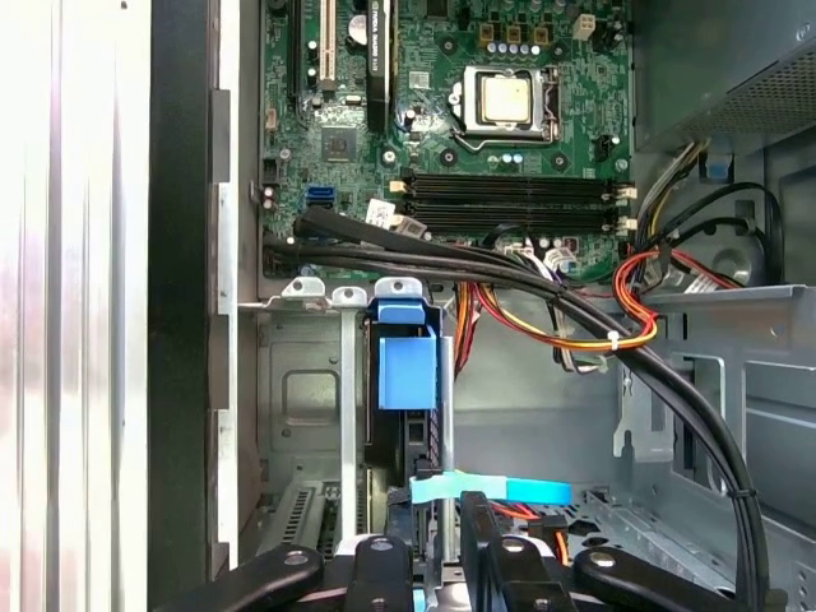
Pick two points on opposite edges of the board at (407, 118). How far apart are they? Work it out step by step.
Actual size: about 24.5 cm
Edge pixels: (263, 118), (629, 118)
Apparent size = 629 - 263 = 366 px
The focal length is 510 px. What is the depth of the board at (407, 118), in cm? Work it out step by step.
Distance from the camera = focal length * actual size / apparent size = 510 * 24.5 / 366 = 34.1 cm
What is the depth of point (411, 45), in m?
0.331
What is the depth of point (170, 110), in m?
0.161
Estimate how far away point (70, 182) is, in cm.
32.5
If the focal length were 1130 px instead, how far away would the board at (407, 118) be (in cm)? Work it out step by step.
Distance from the camera = focal length * actual size / apparent size = 1130 * 24.5 / 366 = 75.6 cm
